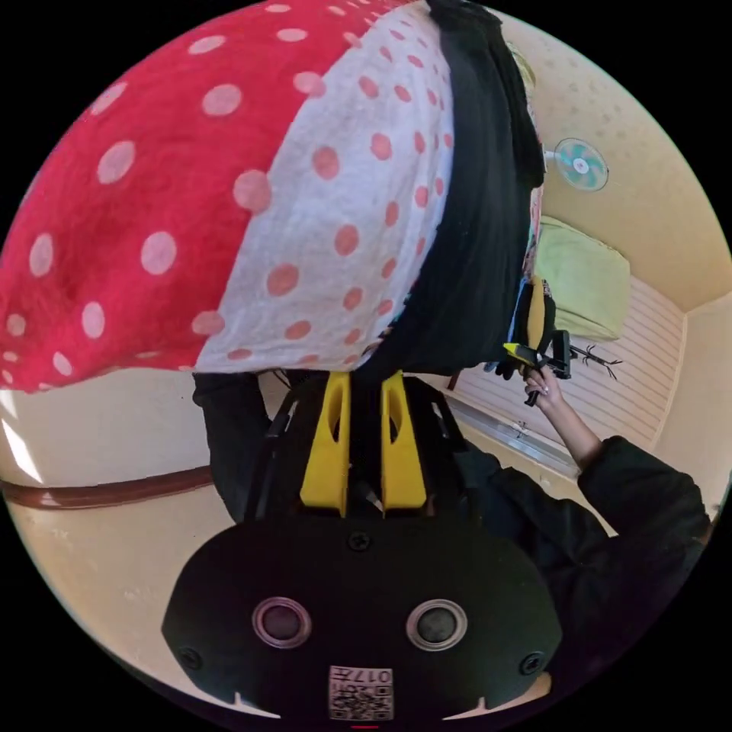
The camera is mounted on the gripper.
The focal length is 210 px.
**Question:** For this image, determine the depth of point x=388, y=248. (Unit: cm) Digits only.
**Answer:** 7.4

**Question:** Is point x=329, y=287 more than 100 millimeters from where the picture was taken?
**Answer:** Nope

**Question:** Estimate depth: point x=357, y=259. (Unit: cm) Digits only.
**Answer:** 6.7

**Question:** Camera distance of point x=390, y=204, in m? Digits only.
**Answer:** 0.060

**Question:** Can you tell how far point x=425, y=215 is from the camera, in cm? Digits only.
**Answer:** 7.8

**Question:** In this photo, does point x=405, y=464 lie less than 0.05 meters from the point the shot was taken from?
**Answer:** Nope

